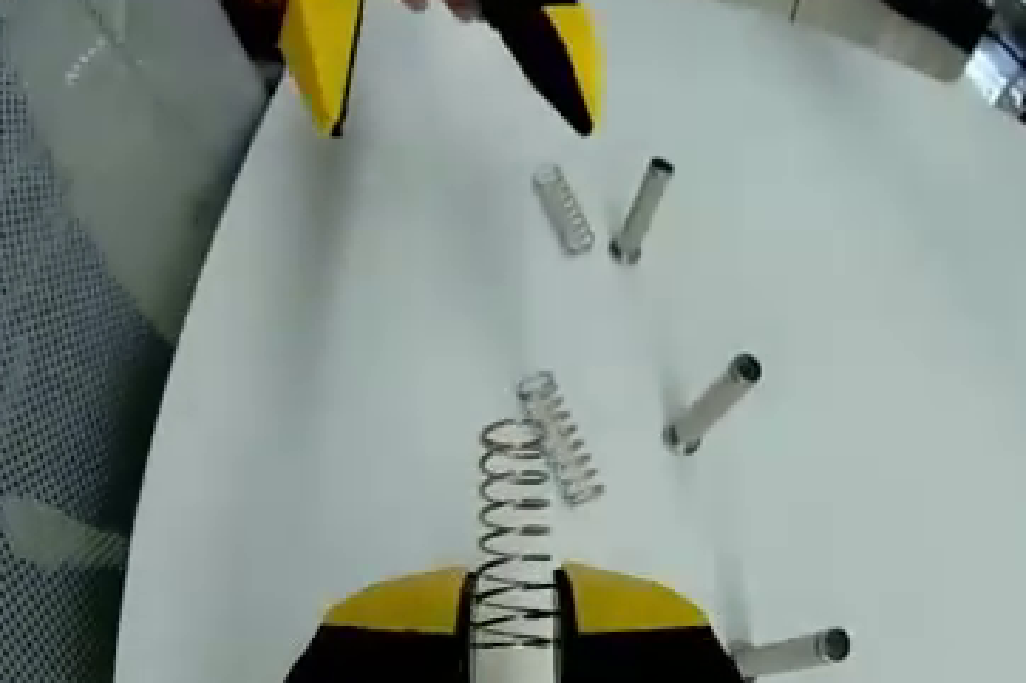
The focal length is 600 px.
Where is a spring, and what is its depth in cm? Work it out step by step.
Position in the image: (542, 403)
Opposite edges: (531, 378), (587, 499)
Size in the image = √((587 - 531)² + (499 - 378)²) = 133 px
Actual size ≈ 5.3 cm
Depth = focal length · actual size / size in the image = 600 · 5.3 / 133 = 23.9 cm
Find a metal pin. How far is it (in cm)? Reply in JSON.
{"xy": [738, 378], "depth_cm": 18.9}
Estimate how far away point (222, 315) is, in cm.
23.5
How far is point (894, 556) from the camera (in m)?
0.212
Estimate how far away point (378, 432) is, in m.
0.217
